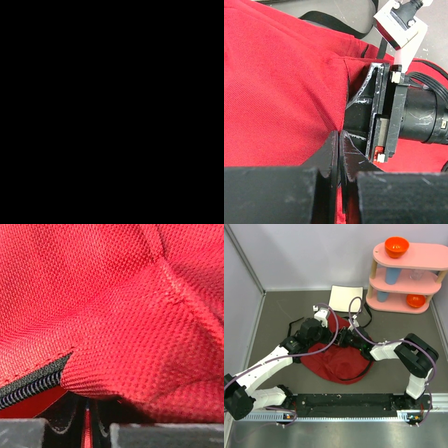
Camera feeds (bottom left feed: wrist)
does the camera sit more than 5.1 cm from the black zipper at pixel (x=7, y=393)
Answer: Yes
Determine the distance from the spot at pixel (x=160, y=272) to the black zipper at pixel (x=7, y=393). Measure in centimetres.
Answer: 8.3 cm
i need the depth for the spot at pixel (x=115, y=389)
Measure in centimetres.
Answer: 7.9 cm
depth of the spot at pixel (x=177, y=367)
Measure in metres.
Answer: 0.081 m
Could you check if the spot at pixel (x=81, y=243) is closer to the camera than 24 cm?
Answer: Yes
